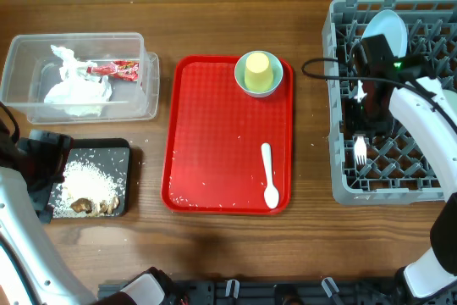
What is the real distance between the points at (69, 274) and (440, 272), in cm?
48.2
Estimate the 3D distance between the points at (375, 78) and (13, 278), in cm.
50.3
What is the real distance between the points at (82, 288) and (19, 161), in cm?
19.0
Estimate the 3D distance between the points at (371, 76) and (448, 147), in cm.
15.9
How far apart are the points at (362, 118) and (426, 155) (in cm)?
20.6
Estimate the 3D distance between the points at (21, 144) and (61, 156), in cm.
6.0
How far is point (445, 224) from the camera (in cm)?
46.2
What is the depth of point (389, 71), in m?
0.553
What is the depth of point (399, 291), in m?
0.698
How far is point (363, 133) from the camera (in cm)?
73.5
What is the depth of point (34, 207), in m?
0.570
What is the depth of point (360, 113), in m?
0.710
